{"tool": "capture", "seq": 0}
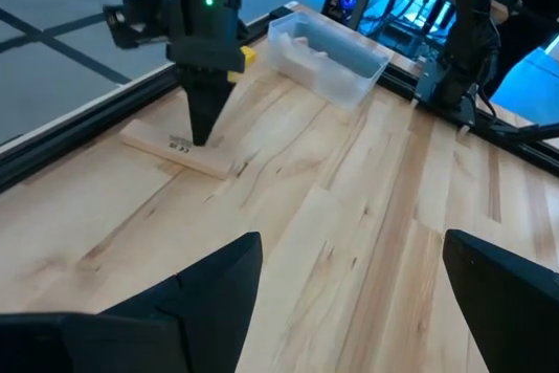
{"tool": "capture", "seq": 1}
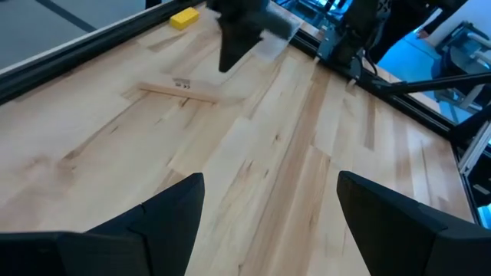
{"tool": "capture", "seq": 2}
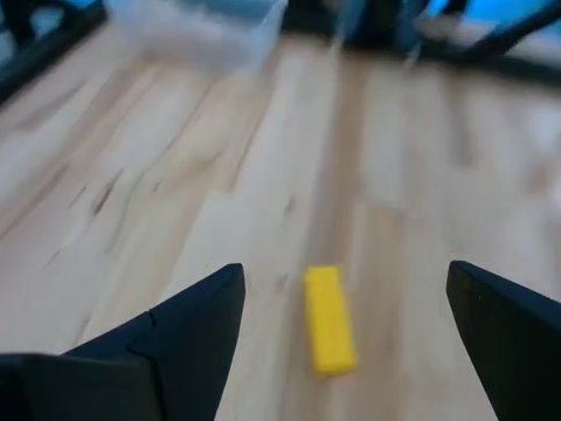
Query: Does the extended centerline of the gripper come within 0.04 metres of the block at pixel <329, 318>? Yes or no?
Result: No.
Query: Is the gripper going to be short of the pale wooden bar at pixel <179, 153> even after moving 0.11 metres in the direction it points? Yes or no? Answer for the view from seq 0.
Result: Yes.
